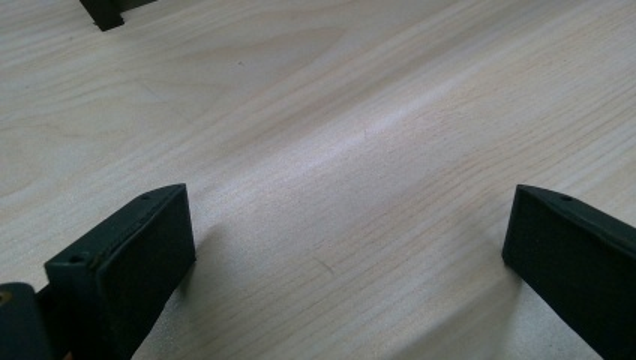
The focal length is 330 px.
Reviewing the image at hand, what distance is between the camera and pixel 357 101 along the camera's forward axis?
6.50 inches

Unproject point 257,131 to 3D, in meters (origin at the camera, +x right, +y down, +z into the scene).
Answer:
(-0.029, -0.024, 0.157)

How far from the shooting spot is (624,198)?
5.46 inches

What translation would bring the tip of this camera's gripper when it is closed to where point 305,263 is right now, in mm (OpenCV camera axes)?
(-15, 25, 13)

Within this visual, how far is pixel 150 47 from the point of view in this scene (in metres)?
0.185

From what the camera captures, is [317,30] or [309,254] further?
[317,30]

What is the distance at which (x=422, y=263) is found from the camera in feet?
0.414

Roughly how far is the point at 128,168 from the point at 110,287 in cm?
10.0

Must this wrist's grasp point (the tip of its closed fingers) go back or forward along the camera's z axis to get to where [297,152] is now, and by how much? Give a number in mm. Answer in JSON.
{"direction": "forward", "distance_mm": 37}

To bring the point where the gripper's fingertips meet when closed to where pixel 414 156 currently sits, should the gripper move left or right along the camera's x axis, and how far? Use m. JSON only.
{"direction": "right", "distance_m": 0.035}

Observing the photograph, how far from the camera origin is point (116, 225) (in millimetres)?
72

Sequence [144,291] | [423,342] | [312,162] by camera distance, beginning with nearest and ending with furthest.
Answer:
[144,291]
[423,342]
[312,162]

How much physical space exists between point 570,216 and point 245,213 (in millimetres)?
108

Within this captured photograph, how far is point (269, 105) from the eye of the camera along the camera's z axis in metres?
0.164

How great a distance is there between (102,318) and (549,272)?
10.1 cm

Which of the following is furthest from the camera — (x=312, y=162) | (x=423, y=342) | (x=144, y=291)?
(x=312, y=162)

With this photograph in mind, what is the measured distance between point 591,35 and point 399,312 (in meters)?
0.199

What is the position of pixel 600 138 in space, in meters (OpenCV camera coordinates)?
(0.134, -0.020, 0.154)

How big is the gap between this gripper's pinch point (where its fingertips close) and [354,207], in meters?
0.025

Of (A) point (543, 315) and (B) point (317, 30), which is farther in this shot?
(B) point (317, 30)

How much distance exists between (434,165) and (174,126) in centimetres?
12.4

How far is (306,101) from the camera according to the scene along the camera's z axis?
6.51 inches

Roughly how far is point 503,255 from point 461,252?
15mm

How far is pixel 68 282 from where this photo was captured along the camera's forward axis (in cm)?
5.9

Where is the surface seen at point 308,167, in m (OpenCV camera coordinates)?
(-0.004, -0.006, 0.147)

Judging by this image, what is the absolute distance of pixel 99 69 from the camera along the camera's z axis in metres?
0.177

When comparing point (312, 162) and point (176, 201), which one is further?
point (312, 162)
